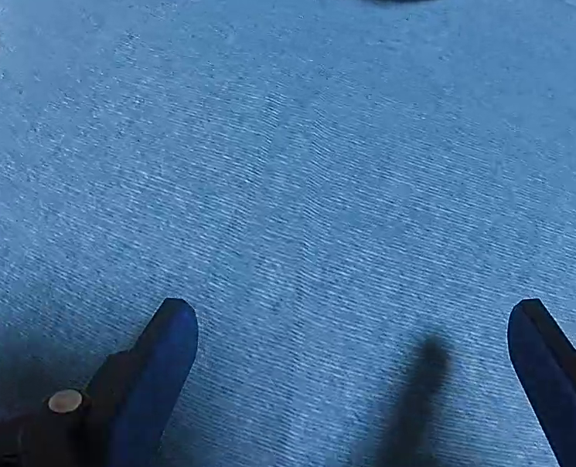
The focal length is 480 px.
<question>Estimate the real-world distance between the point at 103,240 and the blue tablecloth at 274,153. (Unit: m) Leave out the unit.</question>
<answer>0.068</answer>
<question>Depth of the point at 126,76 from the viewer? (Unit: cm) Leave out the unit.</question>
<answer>18.4</answer>
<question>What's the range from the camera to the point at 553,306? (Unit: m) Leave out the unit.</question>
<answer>0.146</answer>
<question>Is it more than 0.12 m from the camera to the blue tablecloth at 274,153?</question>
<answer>yes</answer>
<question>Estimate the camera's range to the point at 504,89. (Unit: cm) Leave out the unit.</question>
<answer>18.4</answer>
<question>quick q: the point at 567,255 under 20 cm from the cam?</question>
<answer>yes</answer>
